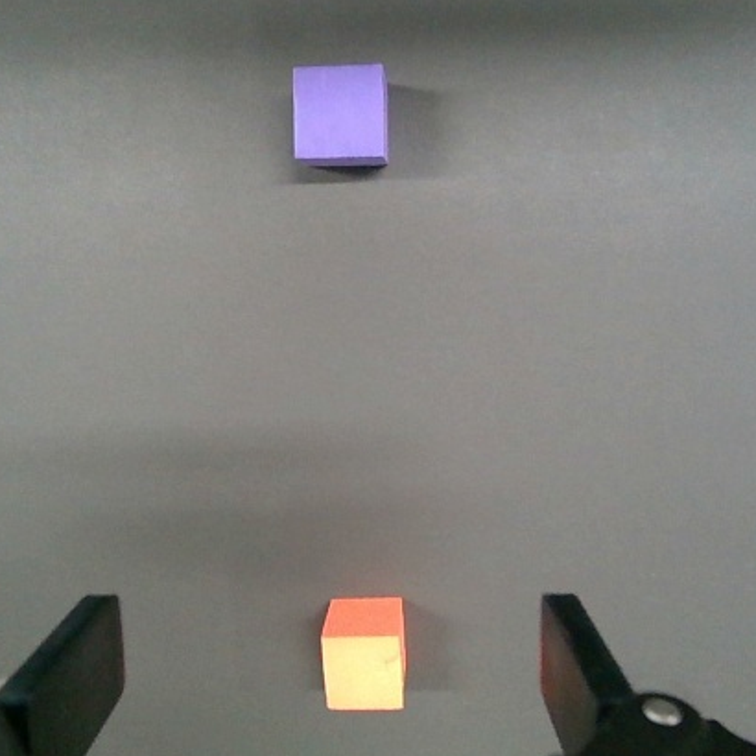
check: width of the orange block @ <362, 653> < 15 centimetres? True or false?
true
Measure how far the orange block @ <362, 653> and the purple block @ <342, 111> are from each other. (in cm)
39.8
